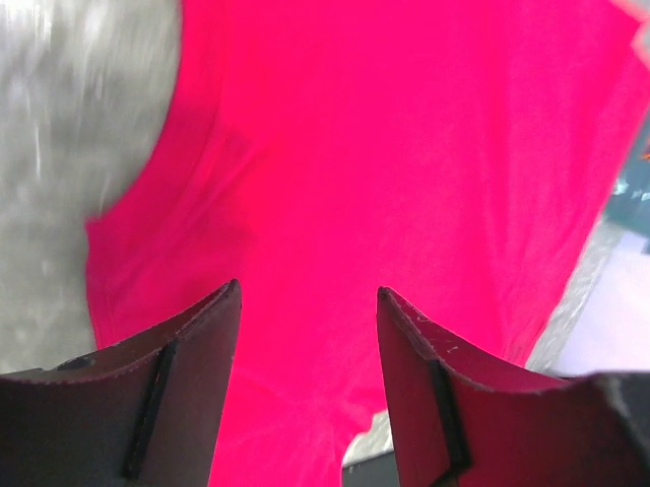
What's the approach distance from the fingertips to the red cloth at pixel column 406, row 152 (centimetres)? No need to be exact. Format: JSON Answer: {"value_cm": 14}
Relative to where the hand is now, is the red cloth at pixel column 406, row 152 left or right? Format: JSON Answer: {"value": "right"}
